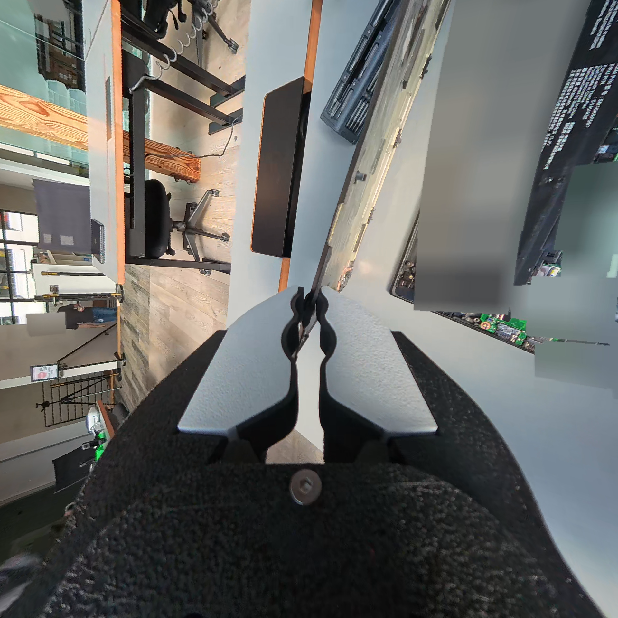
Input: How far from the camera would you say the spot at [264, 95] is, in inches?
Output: Roughly 16.9 in
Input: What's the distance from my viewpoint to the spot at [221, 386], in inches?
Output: Roughly 2.9 in
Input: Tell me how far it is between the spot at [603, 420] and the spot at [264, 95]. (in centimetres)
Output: Roughly 57.6 cm
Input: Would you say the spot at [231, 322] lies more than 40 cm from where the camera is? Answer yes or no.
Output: Yes
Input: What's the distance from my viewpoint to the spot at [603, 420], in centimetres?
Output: Roughly 18.9 cm
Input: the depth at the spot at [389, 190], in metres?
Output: Roughly 0.291 m
